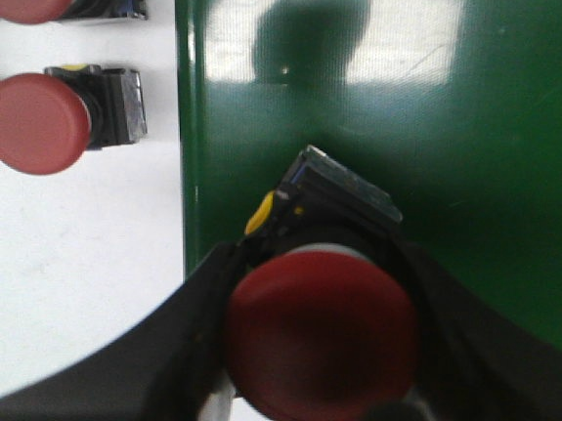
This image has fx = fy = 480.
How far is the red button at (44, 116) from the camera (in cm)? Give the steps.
True size ≈ 3.5 cm
Opposite edges: (44, 75), (44, 173)
Apparent size = 173 − 75 = 98 px
Depth = focal length × true size / apparent size = 480 × 3.5 / 98 = 17.1 cm
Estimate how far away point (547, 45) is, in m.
0.17
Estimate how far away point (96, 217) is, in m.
0.26
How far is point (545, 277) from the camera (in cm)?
19.0
